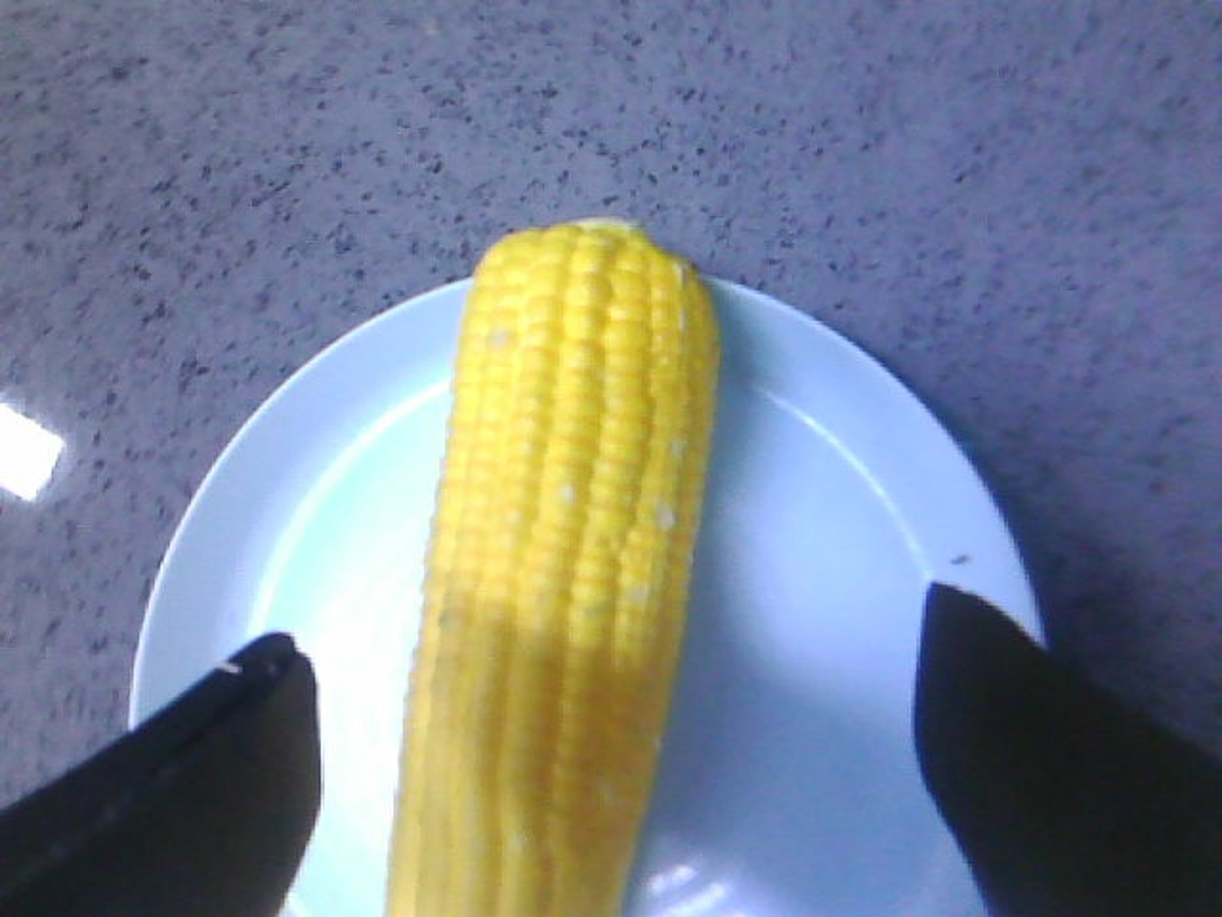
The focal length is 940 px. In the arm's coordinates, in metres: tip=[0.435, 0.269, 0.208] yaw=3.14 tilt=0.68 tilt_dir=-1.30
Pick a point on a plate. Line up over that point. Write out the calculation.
Plate: at (791, 810)
Where the gripper would land: (715, 702)
Gap right in the picture ≈ 0.014 m
Gap up in the picture ≈ -0.021 m
Picture right, in the arm's axes = (cos(yaw), sin(yaw)) = (cos(3.14), sin(3.14)) = (-1.000, 0.002)
Picture up, in the arm's axes = (-sin(yaw), cos(yaw)) = (-0.002, -1.000)
Move = gap right · picture right + gap up · picture up = 0.014 · (-1.000, 0.002) + (-0.021) · (-0.002, -1.000) = (-0.014, 0.021) m
Target = tip + move = (0.435, 0.269) + (-0.014, 0.021) = (0.421, 0.290) m
Distance to move = √((-0.014)² + 0.021²) = 0.025 m
Lined up before moving (within 0.02 m)? 0.025 ≥ 0.02, so no
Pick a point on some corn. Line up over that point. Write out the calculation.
Corn: at (569, 491)
Where the gripper would land: (715, 702)
Gap right in the picture ≈ -0.017 m
Gap up in the picture ≈ 0.034 m
Picture right, in the arm's axes = (cos(yaw), sin(yaw)) = (cos(3.14), sin(3.14)) = (-1.000, 0.002)
Picture up, in the arm's axes = (-sin(yaw), cos(yaw)) = (-0.002, -1.000)
Move = gap right · picture right + gap up · picture up = -0.017 · (-1.000, 0.002) + 0.034 · (-0.002, -1.000) = (0.017, -0.034) m
Target = tip + move = (0.435, 0.269) + (0.017, -0.034) = (0.452, 0.235) m
Distance to move = √(0.017² + (-0.034)²) = 0.038 m
Lined up before moving (within 0.02 m)? 0.038 ≥ 0.02, so no
